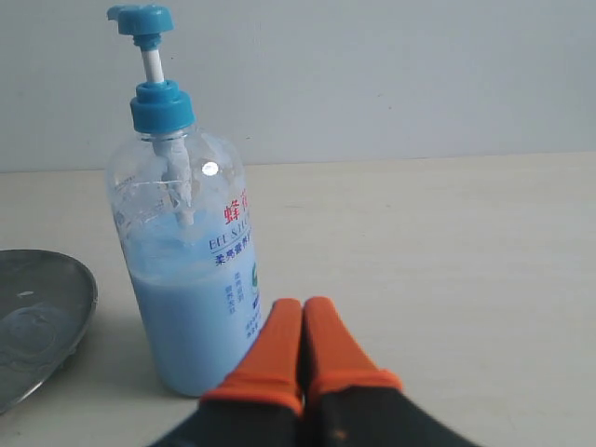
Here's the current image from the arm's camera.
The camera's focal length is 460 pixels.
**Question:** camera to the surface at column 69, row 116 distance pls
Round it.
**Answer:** 27in.

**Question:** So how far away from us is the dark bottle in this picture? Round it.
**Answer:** I can't find the dark bottle in this picture.

